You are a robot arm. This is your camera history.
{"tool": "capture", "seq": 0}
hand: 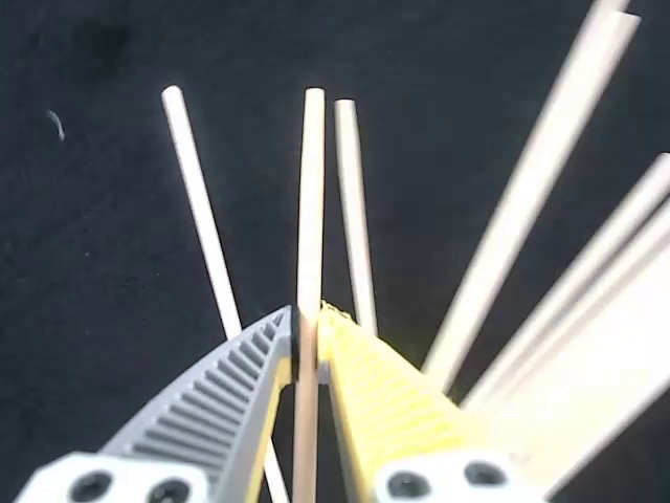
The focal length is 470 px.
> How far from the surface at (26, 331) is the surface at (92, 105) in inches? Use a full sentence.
The surface at (92, 105) and the surface at (26, 331) are 3.4 in apart.
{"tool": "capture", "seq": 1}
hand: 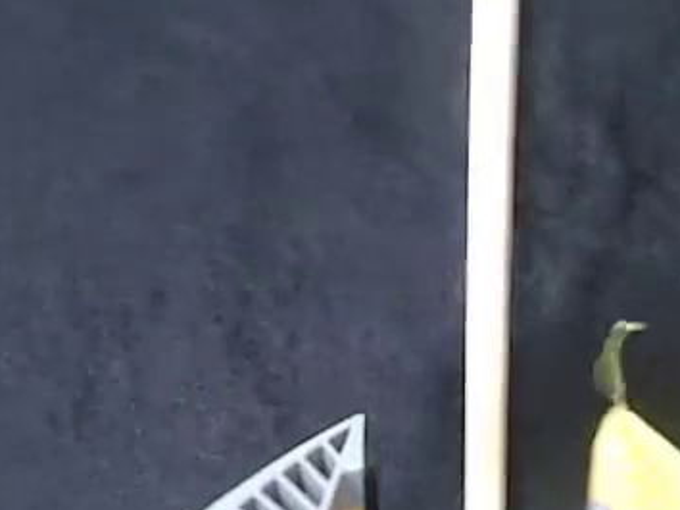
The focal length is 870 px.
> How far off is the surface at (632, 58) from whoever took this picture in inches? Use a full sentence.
In this image, the depth of the surface at (632, 58) is roughly 4.7 in.
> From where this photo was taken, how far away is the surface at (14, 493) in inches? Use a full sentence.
The surface at (14, 493) is at a depth of 6.8 in.
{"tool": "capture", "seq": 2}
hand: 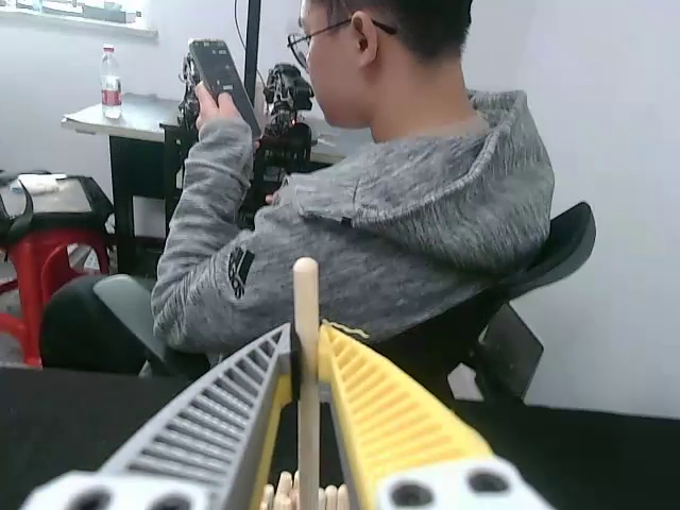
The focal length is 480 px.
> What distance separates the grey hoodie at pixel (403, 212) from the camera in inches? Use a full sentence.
From where the picture was taken, the grey hoodie at pixel (403, 212) is about 18.6 in away.
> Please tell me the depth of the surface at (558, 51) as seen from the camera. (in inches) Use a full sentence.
Measured from the camera, the surface at (558, 51) is 54.1 in away.
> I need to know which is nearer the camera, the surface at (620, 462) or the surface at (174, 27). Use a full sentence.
In the depth comparison of the surface at (620, 462) and the surface at (174, 27), the closer one is the surface at (620, 462).
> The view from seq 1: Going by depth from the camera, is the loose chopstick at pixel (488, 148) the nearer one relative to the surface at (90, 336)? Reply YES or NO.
YES
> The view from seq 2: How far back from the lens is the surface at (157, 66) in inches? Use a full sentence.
The distance between the camera and the surface at (157, 66) comes out to 70.9 in.
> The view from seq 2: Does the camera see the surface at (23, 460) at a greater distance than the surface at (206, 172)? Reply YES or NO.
NO
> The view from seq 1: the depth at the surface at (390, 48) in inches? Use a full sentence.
The distance between the camera and the surface at (390, 48) comes out to 5.2 in.
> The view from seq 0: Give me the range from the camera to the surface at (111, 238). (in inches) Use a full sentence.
The camera is separated from the surface at (111, 238) by 6.9 in.
